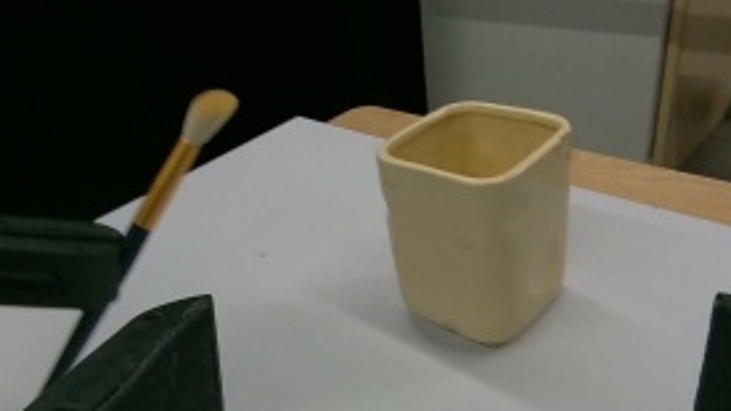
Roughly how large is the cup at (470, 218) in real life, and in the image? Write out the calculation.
Actual span ≈ 13.4 cm
Endpoints: (466, 337), (475, 101)
Apparent span = √((475 - 466)² + (337 - 101)²) = 236 px
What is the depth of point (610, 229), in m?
0.400
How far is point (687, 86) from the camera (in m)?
1.402
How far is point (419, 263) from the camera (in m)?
0.313
